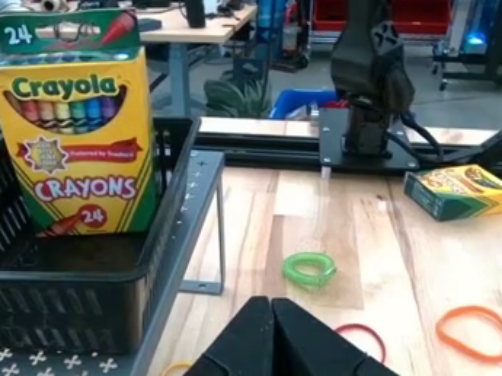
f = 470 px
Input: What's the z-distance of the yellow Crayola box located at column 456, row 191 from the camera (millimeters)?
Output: 532 mm
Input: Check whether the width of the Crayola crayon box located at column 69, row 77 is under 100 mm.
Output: yep
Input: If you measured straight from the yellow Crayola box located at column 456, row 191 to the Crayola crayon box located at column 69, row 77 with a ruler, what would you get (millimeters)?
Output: 456 mm
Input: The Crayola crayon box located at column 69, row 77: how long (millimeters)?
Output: 113 mm
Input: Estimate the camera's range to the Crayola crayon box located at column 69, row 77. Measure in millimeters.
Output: 220 mm
